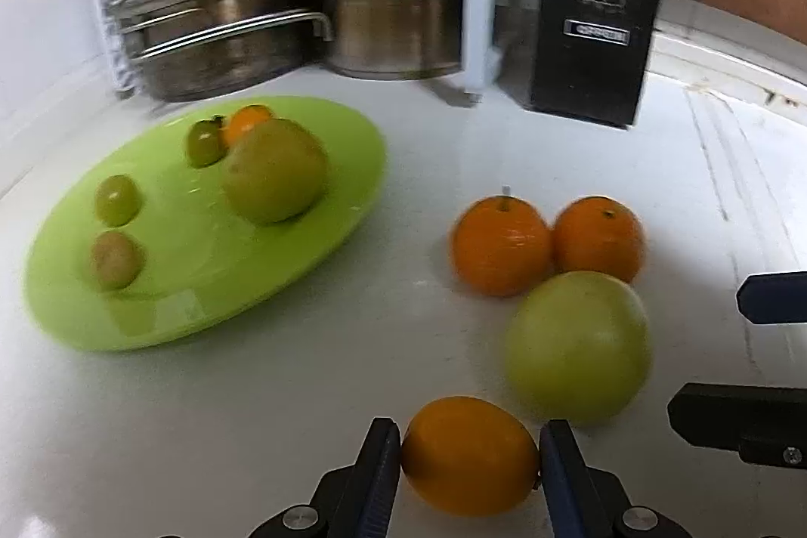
The width across the green fruit located at (577, 347) works out to 4.5 centimetres.
By my estimate, the green plate located at (211, 266) is 18.9 centimetres from the camera.
